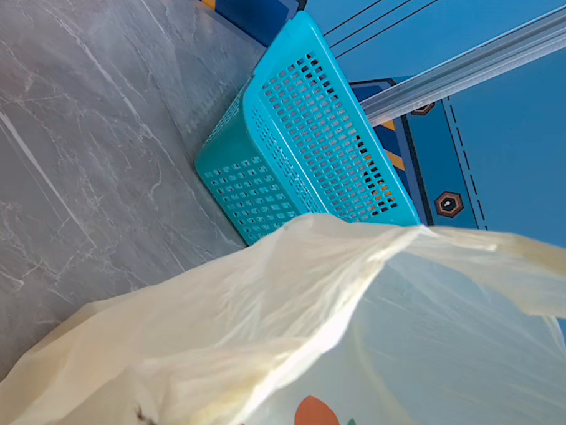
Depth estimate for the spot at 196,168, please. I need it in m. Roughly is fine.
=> The z-distance from the camera to the spot at 196,168 is 0.46 meters.
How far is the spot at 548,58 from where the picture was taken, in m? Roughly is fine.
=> Relative to the camera, the spot at 548,58 sits at a depth of 0.84 meters.
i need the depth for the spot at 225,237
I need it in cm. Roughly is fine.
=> The range from the camera to the spot at 225,237 is 47 centimeters.
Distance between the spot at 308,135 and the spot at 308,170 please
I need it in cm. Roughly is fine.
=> From the spot at 308,135 to the spot at 308,170 it is 5 centimeters.
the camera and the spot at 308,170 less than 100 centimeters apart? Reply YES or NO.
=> YES.
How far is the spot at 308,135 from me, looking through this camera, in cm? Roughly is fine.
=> The spot at 308,135 is at a depth of 63 centimeters.
